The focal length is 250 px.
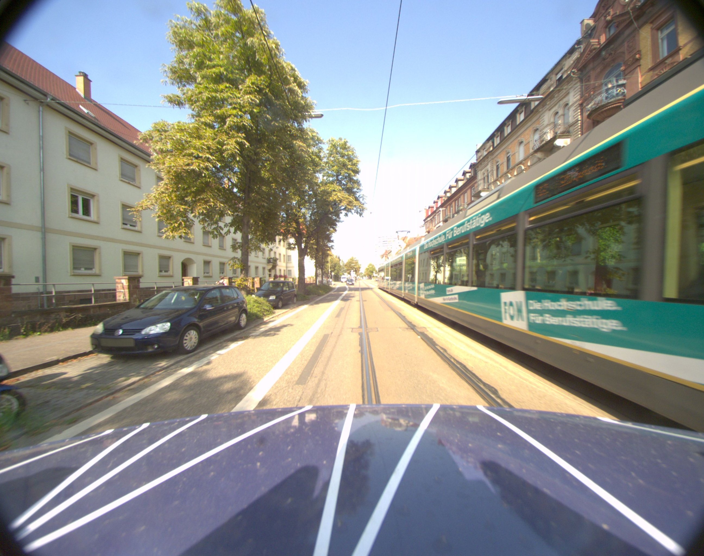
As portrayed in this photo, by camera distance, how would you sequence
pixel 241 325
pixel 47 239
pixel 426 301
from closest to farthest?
pixel 241 325, pixel 426 301, pixel 47 239

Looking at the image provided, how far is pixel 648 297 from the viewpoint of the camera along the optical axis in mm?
2264

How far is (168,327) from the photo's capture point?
515 centimetres

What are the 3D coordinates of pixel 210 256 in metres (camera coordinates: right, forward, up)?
(-14.24, 24.68, 2.45)

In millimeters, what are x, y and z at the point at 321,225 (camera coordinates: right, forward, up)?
(-2772, 21663, 4844)

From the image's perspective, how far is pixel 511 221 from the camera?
13.7 feet

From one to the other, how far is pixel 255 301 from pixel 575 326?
1029cm

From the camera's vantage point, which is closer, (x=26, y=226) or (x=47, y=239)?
(x=26, y=226)

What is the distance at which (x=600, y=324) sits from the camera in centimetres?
261

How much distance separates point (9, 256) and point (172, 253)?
9183mm

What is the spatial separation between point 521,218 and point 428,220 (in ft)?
195

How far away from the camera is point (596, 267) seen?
474 cm

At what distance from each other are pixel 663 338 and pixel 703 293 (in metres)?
0.48

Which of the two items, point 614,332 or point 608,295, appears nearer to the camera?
point 614,332

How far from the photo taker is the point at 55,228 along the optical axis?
12.1 meters

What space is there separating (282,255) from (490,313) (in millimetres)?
46072

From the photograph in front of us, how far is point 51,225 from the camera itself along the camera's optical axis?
1194 cm

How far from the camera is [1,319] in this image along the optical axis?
609cm

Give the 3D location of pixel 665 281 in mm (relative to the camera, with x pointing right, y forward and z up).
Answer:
(2790, 2210, -4)

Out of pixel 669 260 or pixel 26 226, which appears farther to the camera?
pixel 26 226

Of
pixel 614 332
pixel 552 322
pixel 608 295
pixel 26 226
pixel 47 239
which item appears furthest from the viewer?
pixel 47 239

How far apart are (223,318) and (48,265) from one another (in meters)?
12.1

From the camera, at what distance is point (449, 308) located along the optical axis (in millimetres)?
6987
